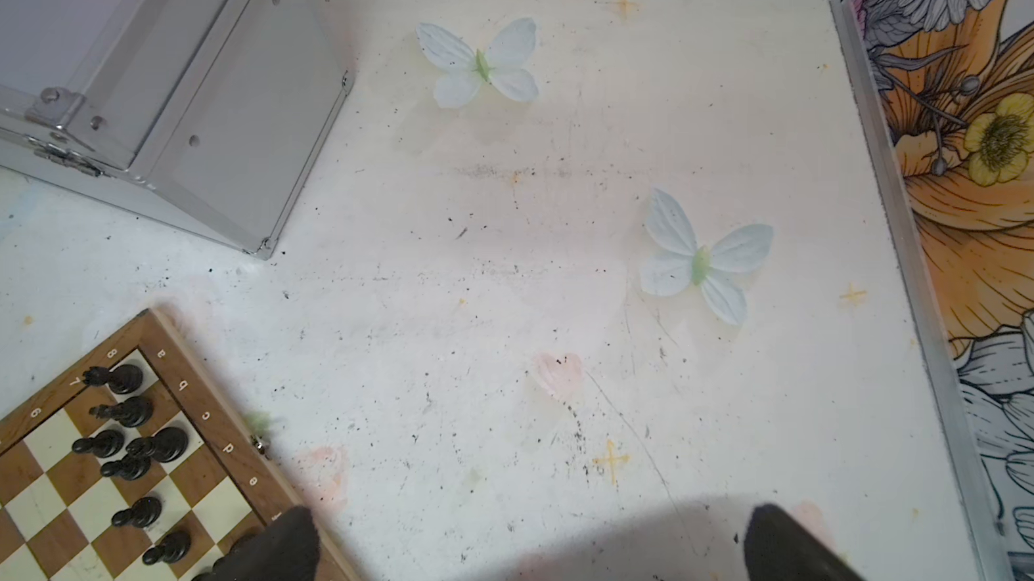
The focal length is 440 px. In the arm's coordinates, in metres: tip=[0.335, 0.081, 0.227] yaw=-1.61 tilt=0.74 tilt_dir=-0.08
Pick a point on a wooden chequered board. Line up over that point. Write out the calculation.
Wooden chequered board: at (29, 576)
Going straight down, the gripper lands at: (514, 445)
Gap right in the picture ≈ -0.283 m
Gap up in the picture ≈ -0.064 m
Picture right, in the arm's axes = (cos(yaw), sin(yaw)) = (cos(-1.61), sin(-1.61)) = (-0.039, -0.999)
Picture up, in the arm's axes = (-sin(yaw), cos(yaw)) = (0.999, -0.039)
Move = gap right × picture right + gap up × picture up = -0.283 × (-0.039, -0.999) + (-0.064) × (0.999, -0.039) = (-0.053, 0.285) m
Goal = tip + move = (0.335, 0.081) + (-0.053, 0.285) = (0.282, 0.366) m
Distance to move = √((-0.053)² + 0.285²) = 0.290 m
Lined up already (within 0.02 m)? 0.290 ≥ 0.02, so no
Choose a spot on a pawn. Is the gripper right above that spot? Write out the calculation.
Pawn: at (104, 445)
Going straight down, the gripper lands at: (514, 445)
Gap right in the picture ≈ -0.249 m
Gap up in the picture ≈ 0.004 m
Picture right, in the arm's axes = (cos(yaw), sin(yaw)) = (cos(-1.61), sin(-1.61)) = (-0.039, -0.999)
Picture up, in the arm's axes = (-sin(yaw), cos(yaw)) = (0.999, -0.039)
Move = gap right × picture right + gap up × picture up = -0.249 × (-0.039, -0.999) + 0.004 × (0.999, -0.039) = (0.014, 0.249) m
Goal = tip + move = (0.335, 0.081) + (0.014, 0.249) = (0.349, 0.330) m
Distance to move = √(0.014² + 0.249²) = 0.249 m
Lined up (within 0.02 m)? 0.249 ≥ 0.02, so no
